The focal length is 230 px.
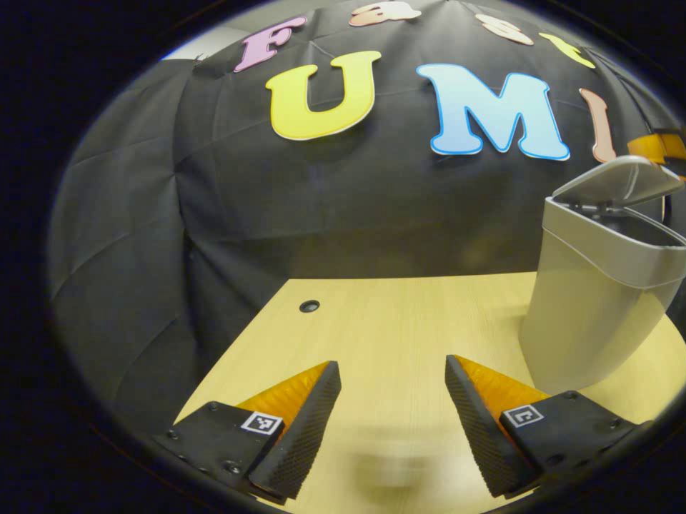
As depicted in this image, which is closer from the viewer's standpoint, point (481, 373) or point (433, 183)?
point (481, 373)

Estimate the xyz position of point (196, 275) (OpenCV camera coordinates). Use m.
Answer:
(-0.614, 0.081, 0.809)

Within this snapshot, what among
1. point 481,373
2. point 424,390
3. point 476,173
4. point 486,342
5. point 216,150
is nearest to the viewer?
point 481,373

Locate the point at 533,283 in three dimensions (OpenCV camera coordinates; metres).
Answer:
(0.520, 0.083, 0.468)

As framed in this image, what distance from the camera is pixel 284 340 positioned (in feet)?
1.55

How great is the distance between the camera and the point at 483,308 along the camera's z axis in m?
0.44

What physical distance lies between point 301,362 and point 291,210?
433 mm

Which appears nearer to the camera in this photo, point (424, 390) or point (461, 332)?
point (424, 390)

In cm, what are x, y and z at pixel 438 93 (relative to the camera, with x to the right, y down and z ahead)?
(19.9, -45.3, 38.1)

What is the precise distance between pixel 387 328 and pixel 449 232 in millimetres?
304

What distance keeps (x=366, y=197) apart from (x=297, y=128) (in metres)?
0.29

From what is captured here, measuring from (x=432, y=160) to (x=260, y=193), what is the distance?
476 mm

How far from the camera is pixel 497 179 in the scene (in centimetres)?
42.3

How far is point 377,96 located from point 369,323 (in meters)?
0.62

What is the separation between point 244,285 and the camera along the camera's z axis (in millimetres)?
778

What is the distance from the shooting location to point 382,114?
1.470 feet

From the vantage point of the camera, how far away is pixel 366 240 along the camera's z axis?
589 millimetres

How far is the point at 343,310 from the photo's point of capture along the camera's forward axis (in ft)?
1.79

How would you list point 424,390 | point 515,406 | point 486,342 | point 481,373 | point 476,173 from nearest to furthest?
point 515,406 < point 481,373 < point 424,390 < point 486,342 < point 476,173

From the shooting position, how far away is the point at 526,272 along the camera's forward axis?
18.95 inches

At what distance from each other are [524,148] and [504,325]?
1.584 ft

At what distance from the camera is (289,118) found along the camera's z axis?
50.7 centimetres

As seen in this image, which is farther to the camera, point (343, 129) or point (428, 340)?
point (343, 129)
